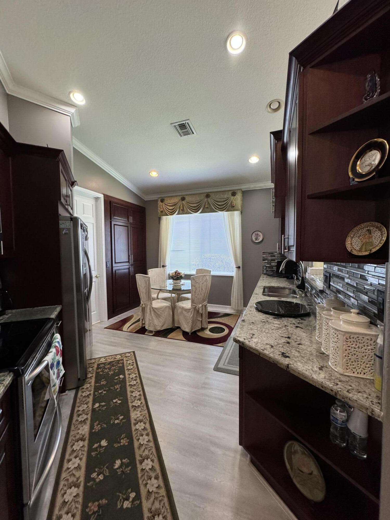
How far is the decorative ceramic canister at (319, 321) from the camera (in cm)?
116.9
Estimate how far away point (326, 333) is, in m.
0.963
